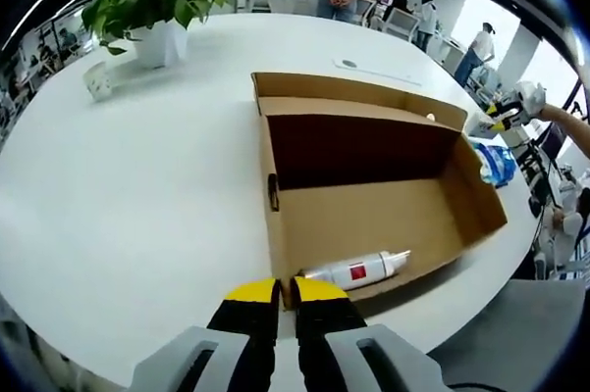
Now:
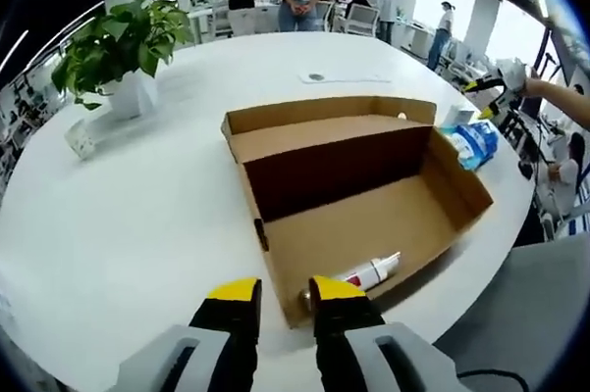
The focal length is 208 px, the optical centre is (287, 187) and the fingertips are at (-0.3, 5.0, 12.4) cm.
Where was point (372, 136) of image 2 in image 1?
[403, 124]
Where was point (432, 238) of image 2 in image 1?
[442, 245]
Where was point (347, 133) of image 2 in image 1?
[378, 115]
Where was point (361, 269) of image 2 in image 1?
[369, 259]
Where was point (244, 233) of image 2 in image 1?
[254, 198]
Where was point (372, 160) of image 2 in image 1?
[397, 150]
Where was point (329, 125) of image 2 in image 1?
[358, 107]
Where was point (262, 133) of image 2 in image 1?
[289, 100]
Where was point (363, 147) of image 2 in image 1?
[392, 133]
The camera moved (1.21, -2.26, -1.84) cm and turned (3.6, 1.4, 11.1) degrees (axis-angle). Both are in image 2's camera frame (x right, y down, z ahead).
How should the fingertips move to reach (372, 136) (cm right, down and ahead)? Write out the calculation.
Same point in image 1: (403, 124)
Lens distortion: too large to triangulate
Depth by eye ~ 22.7 cm
Right of the camera ~ 10.1 cm
Down from the camera ~ -6.0 cm
Offset = (right, down, depth) - fingertips = (10.1, -6.0, 22.7) - (-0.3, 5.0, 12.4) = (10.4, -11.0, 10.3) cm
Is that point where the fingertips would close? no
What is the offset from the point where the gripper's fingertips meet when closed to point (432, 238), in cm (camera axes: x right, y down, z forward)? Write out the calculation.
Same point in image 1: (442, 245)
Lens distortion: too large to triangulate
Depth by eye ~ 24.0 cm
Right of the camera ~ 21.0 cm
Down from the camera ~ 7.4 cm
Offset = (right, down, depth) - fingertips = (21.0, 7.4, 24.0) - (-0.3, 5.0, 12.4) = (21.3, 2.4, 11.6) cm
Is that point where the fingertips would close? no
